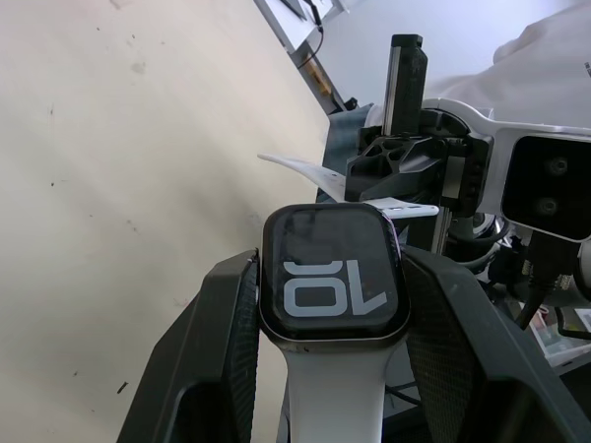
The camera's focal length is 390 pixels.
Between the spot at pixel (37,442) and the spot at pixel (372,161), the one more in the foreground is the spot at pixel (37,442).
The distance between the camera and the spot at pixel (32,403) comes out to twelve centimetres.
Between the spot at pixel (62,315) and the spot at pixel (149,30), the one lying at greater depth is the spot at pixel (149,30).
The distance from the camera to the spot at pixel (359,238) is ten centimetres.
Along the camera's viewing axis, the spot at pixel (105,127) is nineteen centimetres out.
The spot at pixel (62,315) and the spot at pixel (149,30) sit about twenty centimetres from each other.
